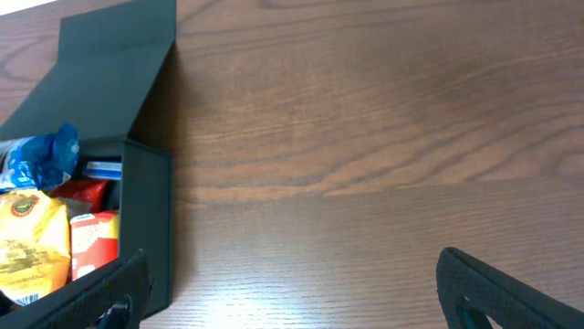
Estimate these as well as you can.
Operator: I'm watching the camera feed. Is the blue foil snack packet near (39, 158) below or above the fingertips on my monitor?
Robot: above
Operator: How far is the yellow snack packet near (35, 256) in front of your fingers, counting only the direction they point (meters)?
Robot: 0.170
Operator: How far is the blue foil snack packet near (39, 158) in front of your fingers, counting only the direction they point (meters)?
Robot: 0.186
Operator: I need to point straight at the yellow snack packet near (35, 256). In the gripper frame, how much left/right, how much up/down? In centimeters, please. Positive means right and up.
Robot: -27.3, -15.0
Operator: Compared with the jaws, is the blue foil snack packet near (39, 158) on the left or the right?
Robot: left
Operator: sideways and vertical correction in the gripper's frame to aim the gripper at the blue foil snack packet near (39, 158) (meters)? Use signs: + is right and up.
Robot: -0.243, -0.043
